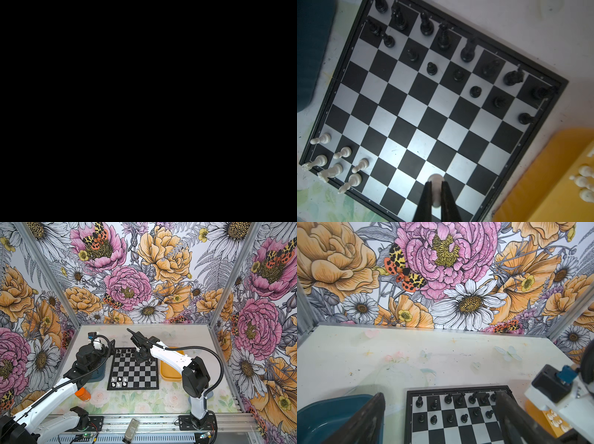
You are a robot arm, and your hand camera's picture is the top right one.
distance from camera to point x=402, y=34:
7 inches
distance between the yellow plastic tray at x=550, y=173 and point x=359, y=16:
13 inches
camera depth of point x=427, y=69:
7 inches
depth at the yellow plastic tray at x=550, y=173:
6 inches
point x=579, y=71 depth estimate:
8 inches
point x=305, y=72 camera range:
7 inches
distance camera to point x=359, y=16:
7 inches
